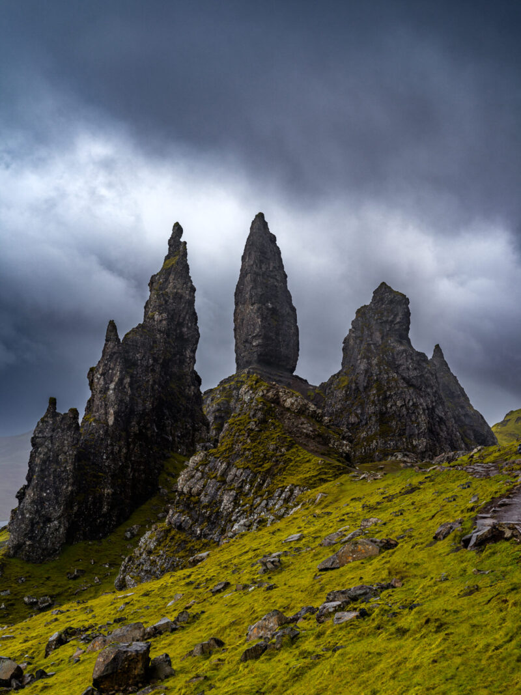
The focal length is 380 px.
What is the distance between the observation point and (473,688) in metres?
10.0

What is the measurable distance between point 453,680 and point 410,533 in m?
18.0

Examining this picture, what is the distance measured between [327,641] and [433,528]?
13708 mm

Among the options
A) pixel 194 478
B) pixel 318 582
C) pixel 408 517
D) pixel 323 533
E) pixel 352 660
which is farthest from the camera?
pixel 194 478

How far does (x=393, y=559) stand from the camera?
76.9 feet

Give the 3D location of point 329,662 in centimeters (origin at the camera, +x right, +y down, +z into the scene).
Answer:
(257, 1164, 1402)

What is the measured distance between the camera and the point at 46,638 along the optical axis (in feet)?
117

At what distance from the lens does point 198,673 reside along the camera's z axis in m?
17.4

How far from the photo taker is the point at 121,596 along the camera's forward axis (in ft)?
148

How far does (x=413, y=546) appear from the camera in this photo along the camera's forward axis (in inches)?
955

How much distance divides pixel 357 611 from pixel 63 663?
2223 cm

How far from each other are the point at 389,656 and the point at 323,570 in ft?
49.2

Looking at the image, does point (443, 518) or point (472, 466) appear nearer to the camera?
point (443, 518)

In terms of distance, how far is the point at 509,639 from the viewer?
11500 millimetres

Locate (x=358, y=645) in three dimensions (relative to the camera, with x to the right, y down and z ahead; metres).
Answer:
(3.79, 11.51, 14.65)

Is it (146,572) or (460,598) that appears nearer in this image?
(460,598)

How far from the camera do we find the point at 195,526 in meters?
64.9

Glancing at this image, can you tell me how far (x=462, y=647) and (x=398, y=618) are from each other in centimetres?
421

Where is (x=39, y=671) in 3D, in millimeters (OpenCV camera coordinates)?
(-14443, 21144, 24750)

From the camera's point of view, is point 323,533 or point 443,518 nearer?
point 443,518

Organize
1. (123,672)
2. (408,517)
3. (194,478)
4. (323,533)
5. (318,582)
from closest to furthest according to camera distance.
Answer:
(123,672) → (318,582) → (408,517) → (323,533) → (194,478)

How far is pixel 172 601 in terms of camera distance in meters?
34.6

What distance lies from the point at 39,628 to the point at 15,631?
802 centimetres
